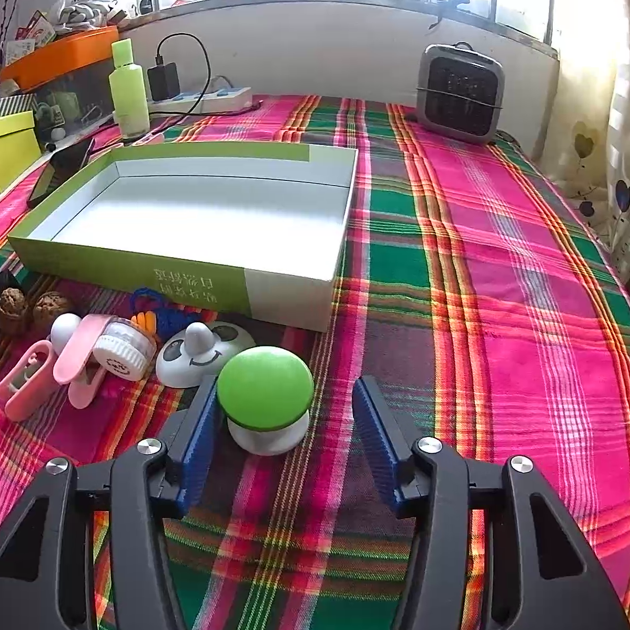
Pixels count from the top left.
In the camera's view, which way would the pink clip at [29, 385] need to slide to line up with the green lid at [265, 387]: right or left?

right

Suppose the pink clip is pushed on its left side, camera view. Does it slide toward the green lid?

yes

